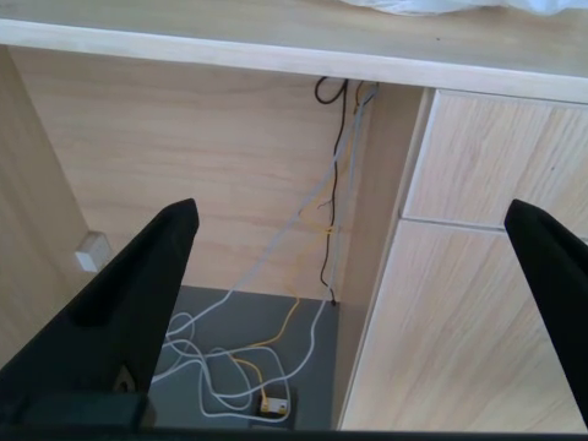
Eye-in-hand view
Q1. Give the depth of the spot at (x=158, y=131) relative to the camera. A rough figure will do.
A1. Approximately 38 in

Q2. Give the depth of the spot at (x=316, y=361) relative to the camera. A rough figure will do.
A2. Approximately 45 in

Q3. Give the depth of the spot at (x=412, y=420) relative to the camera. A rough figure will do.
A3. Approximately 27 in

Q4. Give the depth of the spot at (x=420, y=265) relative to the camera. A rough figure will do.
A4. Approximately 17 in

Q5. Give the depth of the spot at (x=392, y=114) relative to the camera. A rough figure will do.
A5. Approximately 19 in

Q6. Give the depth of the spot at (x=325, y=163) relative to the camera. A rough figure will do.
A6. Approximately 38 in

